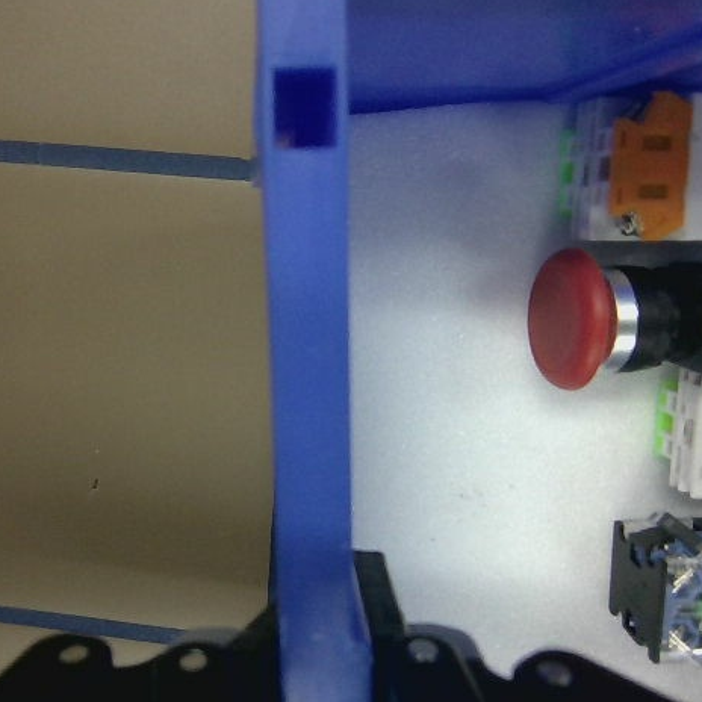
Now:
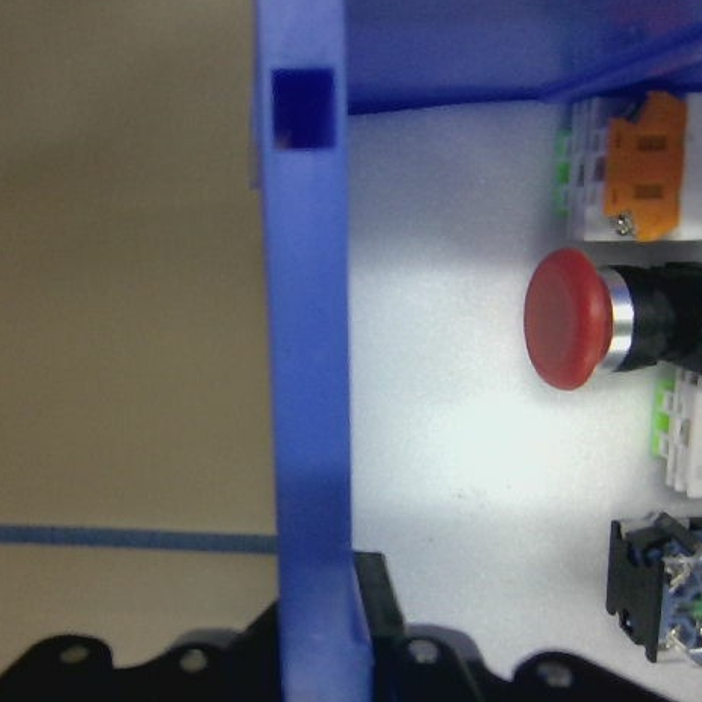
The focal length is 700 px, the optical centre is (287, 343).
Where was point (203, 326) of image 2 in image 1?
out of view
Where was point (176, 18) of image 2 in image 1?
out of view
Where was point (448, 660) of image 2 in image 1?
on the gripper
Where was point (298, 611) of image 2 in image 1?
moved
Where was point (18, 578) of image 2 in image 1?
out of view
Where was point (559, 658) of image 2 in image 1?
on the gripper
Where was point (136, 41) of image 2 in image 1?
out of view
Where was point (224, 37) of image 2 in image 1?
out of view
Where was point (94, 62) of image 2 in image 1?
out of view
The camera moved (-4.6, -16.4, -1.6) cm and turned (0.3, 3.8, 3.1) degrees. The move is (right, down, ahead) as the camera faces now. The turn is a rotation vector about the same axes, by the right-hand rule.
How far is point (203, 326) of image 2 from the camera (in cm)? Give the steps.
In image 1: out of view, so can't triangulate
Depth ≈ 30.8 cm
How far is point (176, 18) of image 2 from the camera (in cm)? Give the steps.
In image 1: out of view, so can't triangulate
Depth ≈ 28.2 cm
